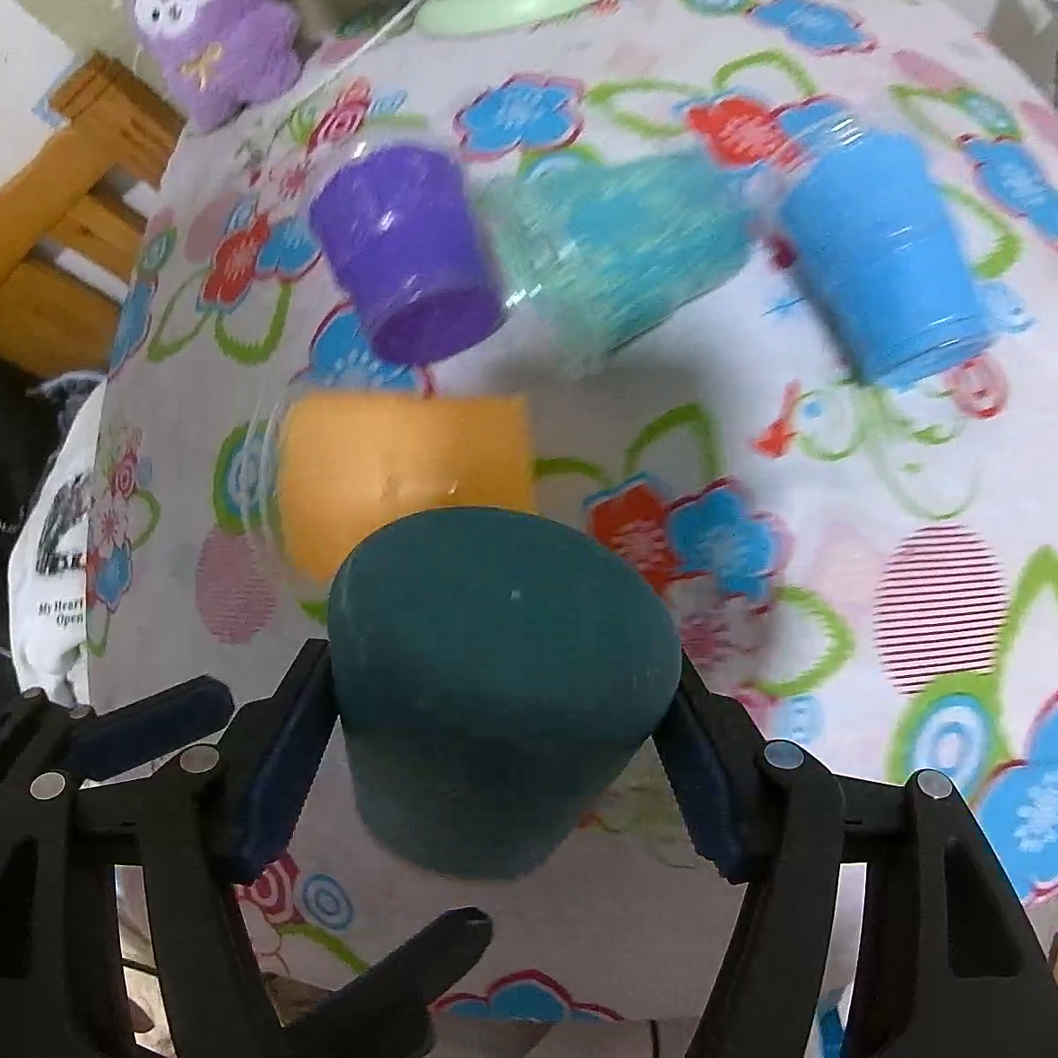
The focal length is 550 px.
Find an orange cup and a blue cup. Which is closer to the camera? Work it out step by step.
Orange cup: pixel (397, 483), depth: about 15.0 cm
Blue cup: pixel (890, 250), depth: about 12.1 cm
Depths: 12.1 < 15.0
Closer: blue cup
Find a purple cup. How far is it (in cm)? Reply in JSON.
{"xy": [404, 260], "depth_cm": 17.8}
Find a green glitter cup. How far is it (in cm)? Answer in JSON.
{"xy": [620, 260], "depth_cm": 14.7}
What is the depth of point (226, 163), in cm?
34.4
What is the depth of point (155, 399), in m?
0.292
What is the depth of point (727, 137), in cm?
20.6
